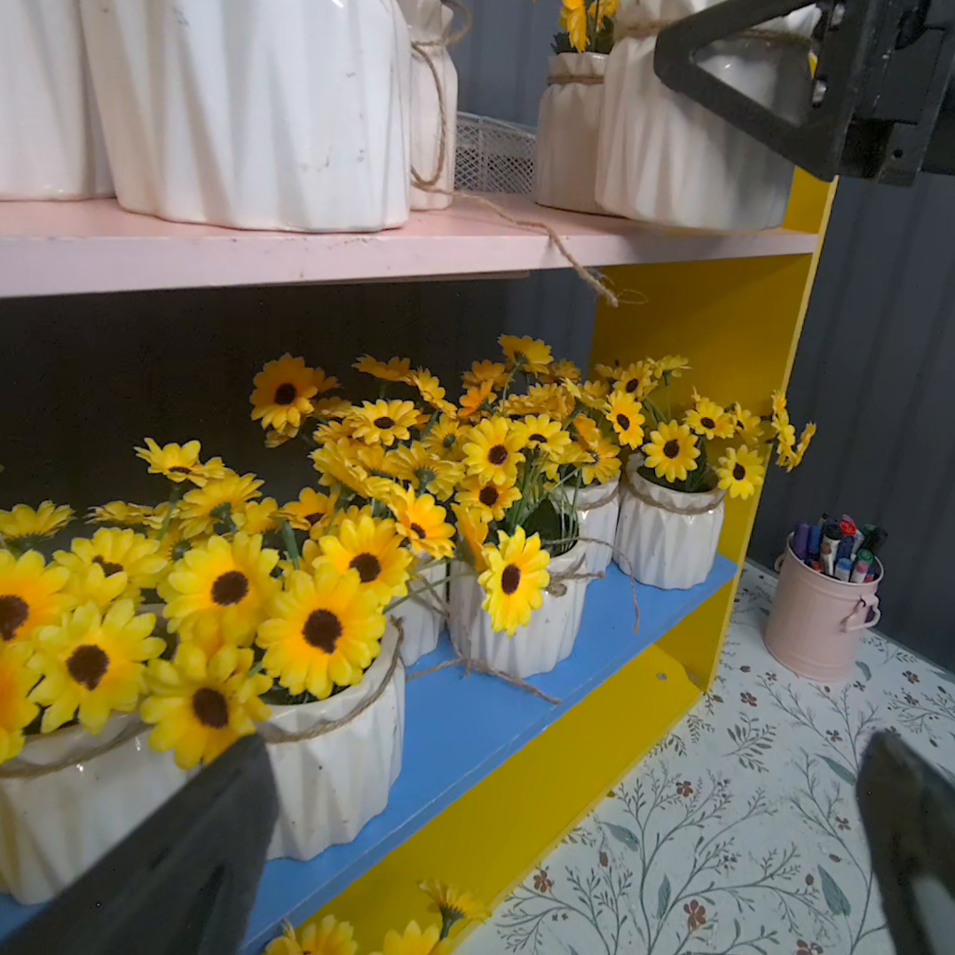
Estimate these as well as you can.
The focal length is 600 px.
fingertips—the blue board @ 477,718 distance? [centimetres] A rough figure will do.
That's about 29 centimetres.
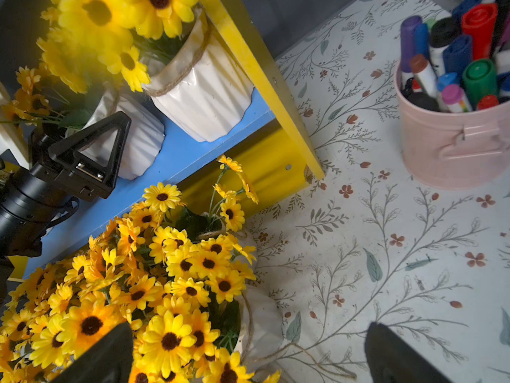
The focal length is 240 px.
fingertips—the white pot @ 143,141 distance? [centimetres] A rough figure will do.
That's about 27 centimetres.
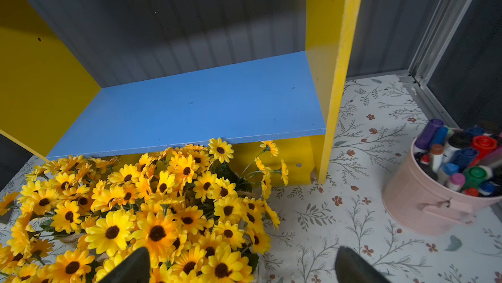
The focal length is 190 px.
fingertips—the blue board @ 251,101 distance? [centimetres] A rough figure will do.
That's about 26 centimetres.
